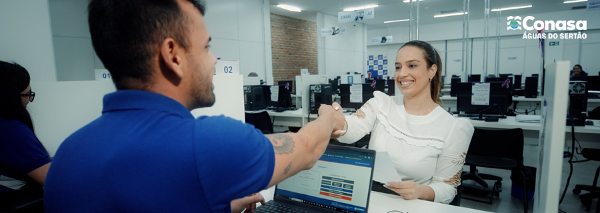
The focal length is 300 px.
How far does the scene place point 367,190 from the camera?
1.02m

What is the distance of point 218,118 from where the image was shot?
554 mm

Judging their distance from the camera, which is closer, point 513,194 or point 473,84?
point 513,194

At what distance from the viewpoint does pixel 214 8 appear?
7168 millimetres

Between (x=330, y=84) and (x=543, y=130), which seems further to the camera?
(x=330, y=84)

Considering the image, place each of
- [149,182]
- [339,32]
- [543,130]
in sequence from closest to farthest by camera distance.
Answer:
[149,182] < [543,130] < [339,32]

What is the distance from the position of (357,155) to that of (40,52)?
264cm

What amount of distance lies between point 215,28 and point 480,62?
1138cm

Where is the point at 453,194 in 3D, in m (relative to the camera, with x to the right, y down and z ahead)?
(0.70, 0.40, 1.35)

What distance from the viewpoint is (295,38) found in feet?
36.9

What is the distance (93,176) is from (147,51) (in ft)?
0.77

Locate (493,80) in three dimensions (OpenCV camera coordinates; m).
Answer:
(4.47, -0.61, 6.88)

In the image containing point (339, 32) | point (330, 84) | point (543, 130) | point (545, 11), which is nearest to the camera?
point (543, 130)

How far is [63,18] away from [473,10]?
11996 millimetres

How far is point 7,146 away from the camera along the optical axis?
159 centimetres

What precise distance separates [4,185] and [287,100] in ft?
12.7

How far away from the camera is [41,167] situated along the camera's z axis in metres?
1.63

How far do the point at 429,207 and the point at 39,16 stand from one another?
3012 millimetres

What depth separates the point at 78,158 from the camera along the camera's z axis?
52 cm

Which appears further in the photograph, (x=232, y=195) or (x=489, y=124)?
(x=489, y=124)

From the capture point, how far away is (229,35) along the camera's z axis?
7.71 metres

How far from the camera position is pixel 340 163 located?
1.07 metres

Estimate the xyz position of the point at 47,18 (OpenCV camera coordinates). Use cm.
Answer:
(-202, -70, 239)
